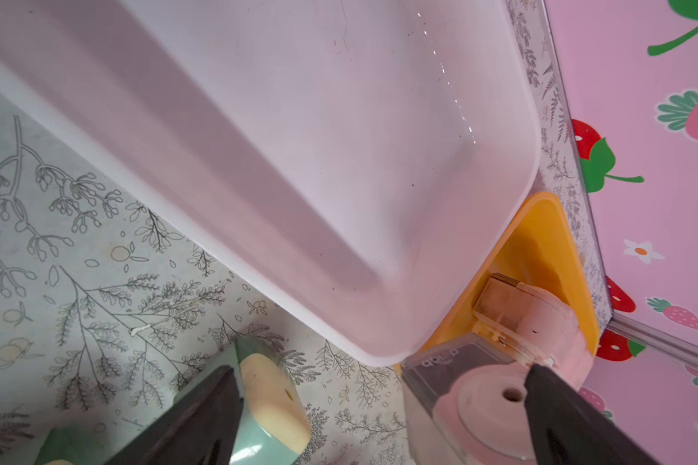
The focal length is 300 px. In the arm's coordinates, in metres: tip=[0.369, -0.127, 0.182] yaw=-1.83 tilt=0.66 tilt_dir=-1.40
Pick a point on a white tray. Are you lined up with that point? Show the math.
White tray: at (224, 59)
Spot straight below the gripper: (259, 237)
Error right in the image ≈ -0.011 m
Error up in the image ≈ 0.116 m
Image right, in the arm's axes = (cos(yaw), sin(yaw)) = (cos(-1.83), sin(-1.83)) = (-0.256, -0.967)
Image up, in the arm's axes = (-sin(yaw), cos(yaw)) = (0.967, -0.256)
Move = error right * image right + error up * image up = -0.011 * (-0.256, -0.967) + 0.116 * (0.967, -0.256) = (0.115, -0.019) m
Target = tip + move = (0.369, -0.127) + (0.115, -0.019) = (0.484, -0.146) m
Distance to move = sqrt(0.115^2 + (-0.019)^2) = 0.117 m
Lined up (within 0.02 m)? 0.117 >= 0.02, so no
